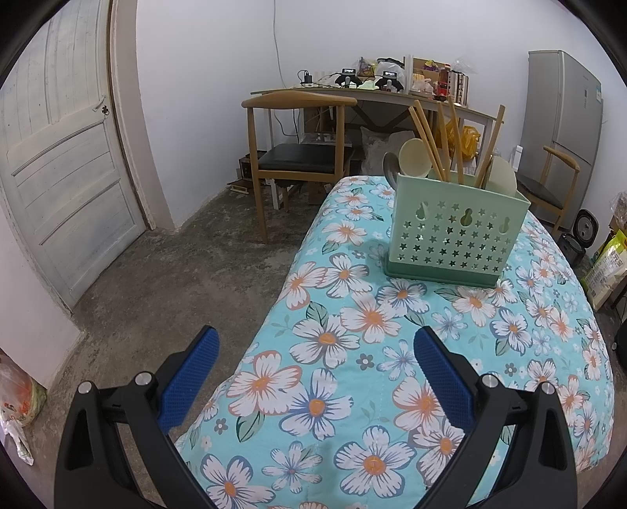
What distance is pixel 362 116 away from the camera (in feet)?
5.498

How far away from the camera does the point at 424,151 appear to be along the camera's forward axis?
26.3 centimetres

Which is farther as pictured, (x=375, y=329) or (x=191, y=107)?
(x=191, y=107)

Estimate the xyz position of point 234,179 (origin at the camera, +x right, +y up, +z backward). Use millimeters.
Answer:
(-628, 673, -1770)

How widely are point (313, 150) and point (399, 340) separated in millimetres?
995

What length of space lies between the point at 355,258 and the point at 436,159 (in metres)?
0.175

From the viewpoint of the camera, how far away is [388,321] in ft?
0.835

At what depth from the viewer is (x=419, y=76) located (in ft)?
4.032

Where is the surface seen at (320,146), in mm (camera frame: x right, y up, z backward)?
(32, 566, -1063)

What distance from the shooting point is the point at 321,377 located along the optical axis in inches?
8.14

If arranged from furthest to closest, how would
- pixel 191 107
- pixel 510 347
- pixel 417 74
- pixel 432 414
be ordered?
pixel 417 74 > pixel 191 107 > pixel 510 347 > pixel 432 414

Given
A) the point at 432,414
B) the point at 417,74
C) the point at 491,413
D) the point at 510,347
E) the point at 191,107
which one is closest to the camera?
the point at 491,413

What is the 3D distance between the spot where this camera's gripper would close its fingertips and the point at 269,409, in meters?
0.114

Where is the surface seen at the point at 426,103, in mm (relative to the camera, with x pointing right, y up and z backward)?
(479, 681, -776)

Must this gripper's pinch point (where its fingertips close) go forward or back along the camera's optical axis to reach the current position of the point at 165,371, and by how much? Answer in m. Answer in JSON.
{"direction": "back", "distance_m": 0.063}

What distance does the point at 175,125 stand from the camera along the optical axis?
1054 millimetres

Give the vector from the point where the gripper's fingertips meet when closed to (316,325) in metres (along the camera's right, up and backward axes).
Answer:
(0.003, -0.030, -0.120)

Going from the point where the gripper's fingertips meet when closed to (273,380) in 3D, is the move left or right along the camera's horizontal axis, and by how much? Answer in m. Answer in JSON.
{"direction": "left", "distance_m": 0.037}

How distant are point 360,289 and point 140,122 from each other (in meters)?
1.362

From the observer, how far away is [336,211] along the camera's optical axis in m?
0.413

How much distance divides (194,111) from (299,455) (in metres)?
1.657

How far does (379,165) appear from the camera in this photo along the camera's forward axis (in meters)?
1.361

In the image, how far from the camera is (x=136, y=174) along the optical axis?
1.086 meters

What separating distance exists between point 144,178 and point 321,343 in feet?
4.744

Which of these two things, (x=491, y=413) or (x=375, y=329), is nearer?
(x=491, y=413)

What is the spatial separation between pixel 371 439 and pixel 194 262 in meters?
1.121

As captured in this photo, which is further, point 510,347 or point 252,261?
point 252,261
